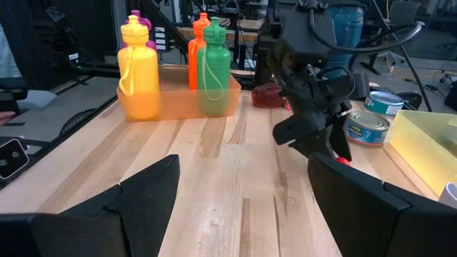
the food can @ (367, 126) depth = 43.8 cm.
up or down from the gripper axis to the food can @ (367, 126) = Down.
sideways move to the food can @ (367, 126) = Right by 25.5 cm.
